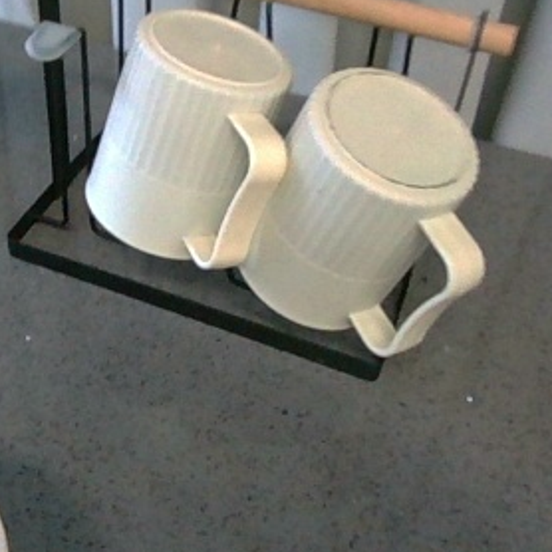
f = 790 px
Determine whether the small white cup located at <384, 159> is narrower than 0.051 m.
no

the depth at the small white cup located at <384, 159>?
It's roughly 31.5 cm from the lens.

